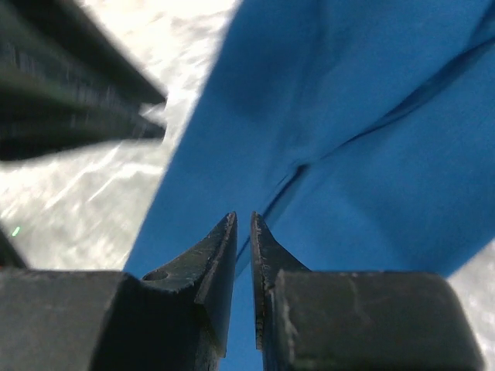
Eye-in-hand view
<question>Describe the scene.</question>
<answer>A piece of blue fabric with several folds lies on a mottled, light grey surface. Black gripper fingers reach in from the bottom edge, and a blurry dark object fills the upper left.</answer>
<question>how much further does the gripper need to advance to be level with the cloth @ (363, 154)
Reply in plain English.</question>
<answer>Counting only the direction the gripper points, the cloth @ (363, 154) is ahead of the jaw tips by 5.7 centimeters.</answer>
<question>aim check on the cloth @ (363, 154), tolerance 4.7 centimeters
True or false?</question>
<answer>False.</answer>
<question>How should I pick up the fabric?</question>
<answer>Pinch a raised fold gently between the fingertips and lift it slowly so it doesn't slip.</answer>
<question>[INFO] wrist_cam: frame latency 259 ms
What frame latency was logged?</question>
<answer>The logged frame latency was 259 ms.</answer>
